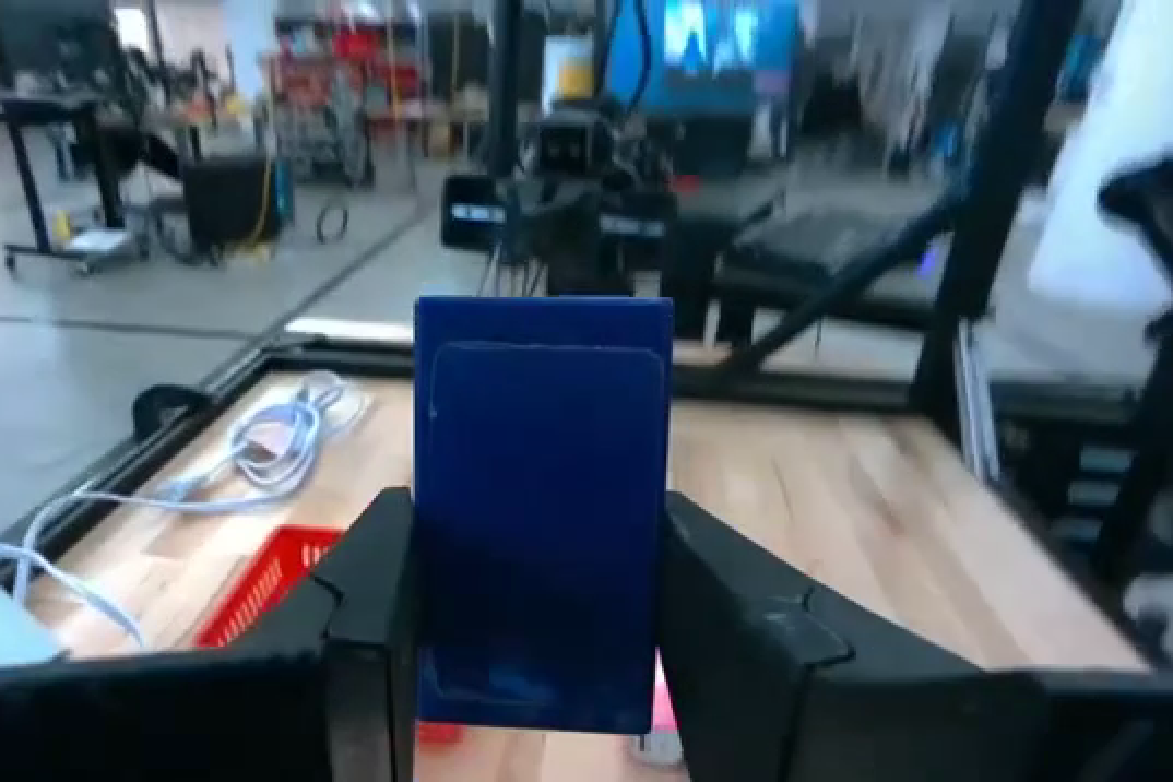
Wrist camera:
Q: How long is the flat dark-blue rectangular block physically? I need it in metres.
A: around 0.060 metres
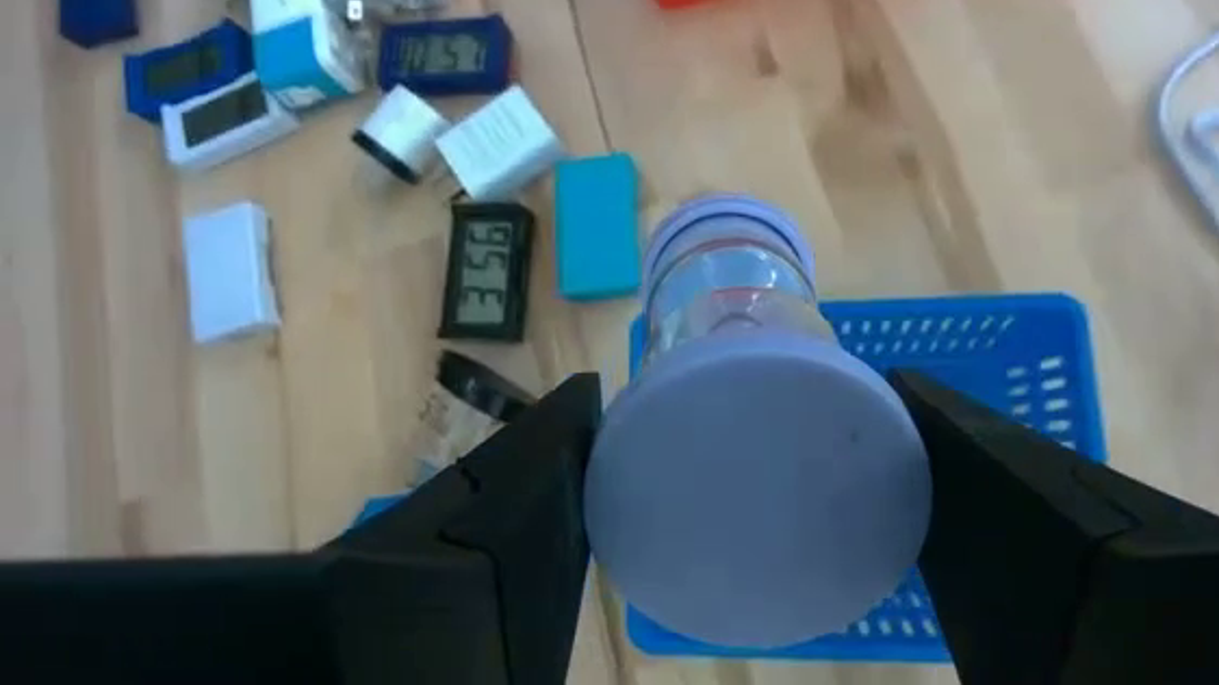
Q: How long is the teal block physically? I need it in metres.
A: around 0.066 metres
